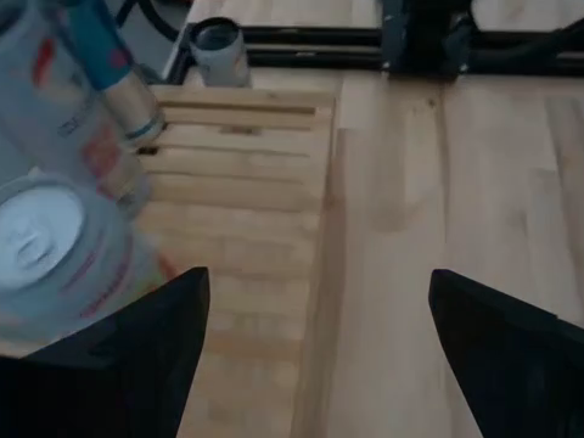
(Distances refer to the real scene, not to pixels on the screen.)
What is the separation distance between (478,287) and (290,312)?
17.6cm

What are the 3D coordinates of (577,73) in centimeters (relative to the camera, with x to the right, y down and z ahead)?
(40.1, -20.4, 54.7)

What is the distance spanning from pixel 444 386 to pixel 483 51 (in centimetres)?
46.0

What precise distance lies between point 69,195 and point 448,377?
1.191 feet

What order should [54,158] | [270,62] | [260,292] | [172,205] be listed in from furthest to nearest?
[270,62] → [172,205] → [260,292] → [54,158]

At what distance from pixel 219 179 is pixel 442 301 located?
23.9cm

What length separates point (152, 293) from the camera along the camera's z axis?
8.7cm

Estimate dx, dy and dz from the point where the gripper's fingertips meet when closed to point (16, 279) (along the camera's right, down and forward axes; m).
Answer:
(-0.129, 0.006, 0.058)

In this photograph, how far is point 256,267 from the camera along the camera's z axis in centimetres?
27.4

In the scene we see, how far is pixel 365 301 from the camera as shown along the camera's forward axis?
424mm

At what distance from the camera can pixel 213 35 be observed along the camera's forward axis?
42.5 cm

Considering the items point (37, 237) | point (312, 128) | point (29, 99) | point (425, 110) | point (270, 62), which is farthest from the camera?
point (270, 62)

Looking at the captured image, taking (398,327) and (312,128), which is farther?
(398,327)

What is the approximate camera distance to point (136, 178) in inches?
11.18

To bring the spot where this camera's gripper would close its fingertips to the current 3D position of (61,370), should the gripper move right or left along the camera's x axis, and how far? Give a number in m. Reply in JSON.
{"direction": "left", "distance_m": 0.039}

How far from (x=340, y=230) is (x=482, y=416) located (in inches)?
15.11

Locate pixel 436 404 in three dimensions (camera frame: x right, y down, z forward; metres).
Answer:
(0.137, 0.176, 0.370)

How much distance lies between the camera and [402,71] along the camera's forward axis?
562 millimetres

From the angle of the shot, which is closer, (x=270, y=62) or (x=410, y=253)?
(x=410, y=253)

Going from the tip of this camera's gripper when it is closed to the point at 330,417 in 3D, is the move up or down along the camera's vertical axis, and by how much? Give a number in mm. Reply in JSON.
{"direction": "down", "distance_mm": 170}

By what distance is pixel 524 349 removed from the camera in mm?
71

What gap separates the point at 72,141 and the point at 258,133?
0.15 meters

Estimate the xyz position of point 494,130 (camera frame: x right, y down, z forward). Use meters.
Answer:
(0.268, -0.117, 0.518)

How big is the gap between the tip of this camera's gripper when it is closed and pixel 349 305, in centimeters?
32.6

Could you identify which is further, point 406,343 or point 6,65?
point 406,343

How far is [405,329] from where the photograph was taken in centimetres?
40.6

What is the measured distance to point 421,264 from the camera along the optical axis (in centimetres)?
43.8
